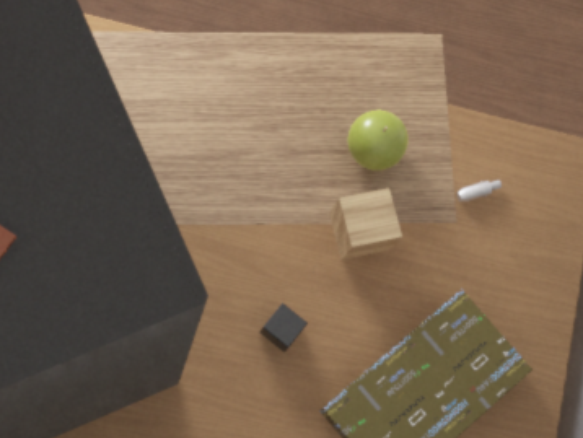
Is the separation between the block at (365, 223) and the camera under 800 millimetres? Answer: nope
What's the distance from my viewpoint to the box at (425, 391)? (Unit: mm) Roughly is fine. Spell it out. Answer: one thousand one hundred millimetres
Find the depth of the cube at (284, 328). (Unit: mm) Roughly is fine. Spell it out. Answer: one thousand eighty-eight millimetres
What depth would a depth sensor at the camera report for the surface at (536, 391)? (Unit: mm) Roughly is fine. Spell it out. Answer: one thousand one hundred forty-two millimetres
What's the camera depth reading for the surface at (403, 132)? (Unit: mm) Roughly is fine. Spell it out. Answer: one thousand one hundred forty-two millimetres
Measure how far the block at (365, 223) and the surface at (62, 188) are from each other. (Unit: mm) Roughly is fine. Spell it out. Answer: four hundred eighty-three millimetres
